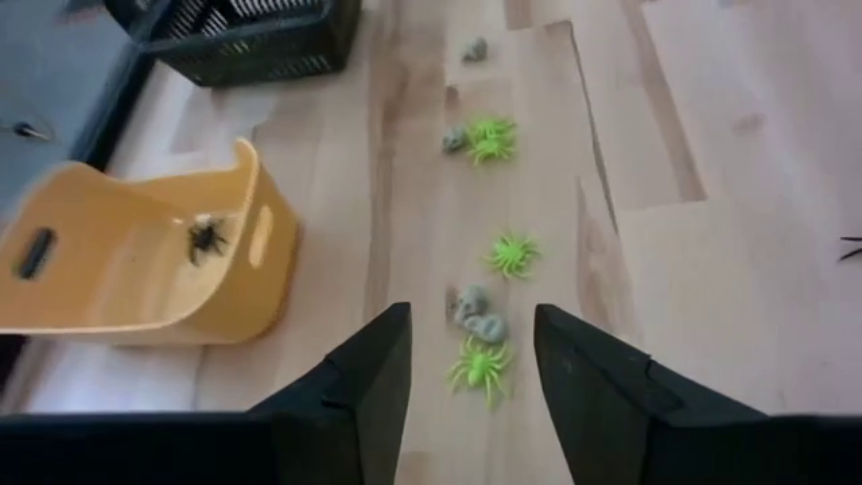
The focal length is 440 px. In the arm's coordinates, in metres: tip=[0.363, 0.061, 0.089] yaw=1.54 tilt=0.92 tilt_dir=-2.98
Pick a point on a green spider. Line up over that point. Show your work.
Green spider: pixel (480, 364)
Where the gripper would land: (513, 402)
Error right in the picture ≈ -0.014 m
Error up in the picture ≈ 0.017 m
Picture right, in the arm's axes = (cos(yaw), sin(yaw)) = (cos(1.54), sin(1.54)) = (0.031, 1.000)
Picture up, in the arm's axes = (-sin(yaw), cos(yaw)) = (-1.000, 0.031)
Move = error right × picture right + error up × picture up = -0.014 × (0.031, 1.000) + 0.017 × (-1.000, 0.031) = (-0.017, -0.013) m
Goal = tip + move = (0.363, 0.061) + (-0.017, -0.013) = (0.346, 0.048) m
Length of the move = √((-0.017)² + (-0.013)²) = 0.021 m
Lined up before the move (within 0.02 m)? 0.021 ≥ 0.02, so no
